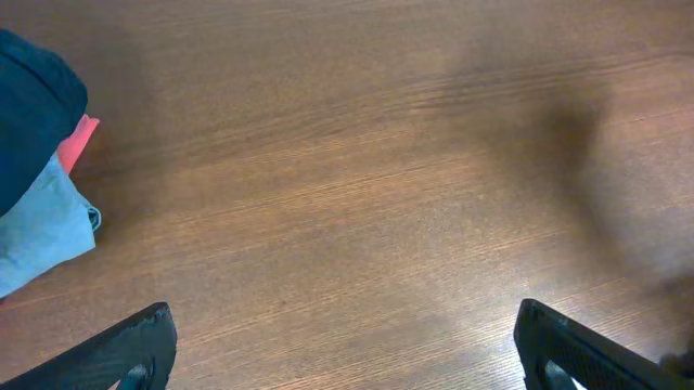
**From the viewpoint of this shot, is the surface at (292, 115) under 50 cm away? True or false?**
true

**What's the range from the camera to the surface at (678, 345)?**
33.7 cm

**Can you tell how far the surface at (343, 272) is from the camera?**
33.3 cm

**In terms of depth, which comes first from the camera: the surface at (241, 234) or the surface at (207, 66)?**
the surface at (241, 234)

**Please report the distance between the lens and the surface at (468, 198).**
37.2 cm

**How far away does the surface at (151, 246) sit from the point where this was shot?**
32.5 cm

